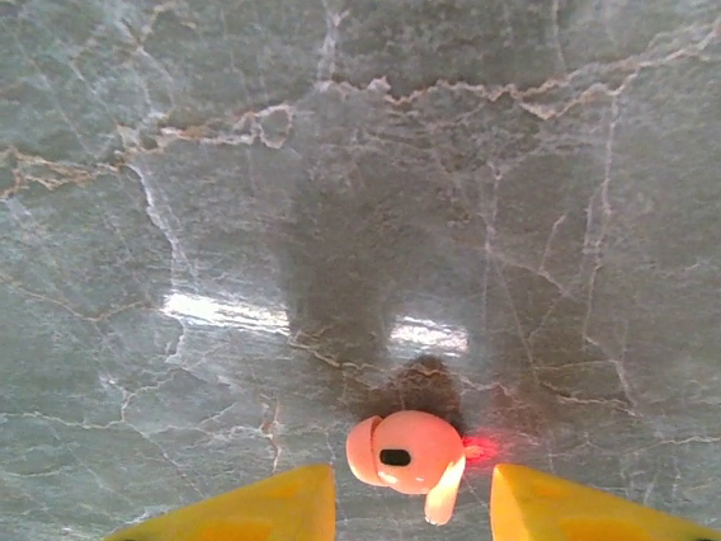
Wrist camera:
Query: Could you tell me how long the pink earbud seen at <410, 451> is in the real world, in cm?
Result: 2.5
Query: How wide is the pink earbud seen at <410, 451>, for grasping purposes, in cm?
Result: 1.5
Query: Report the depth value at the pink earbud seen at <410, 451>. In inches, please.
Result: 3.5
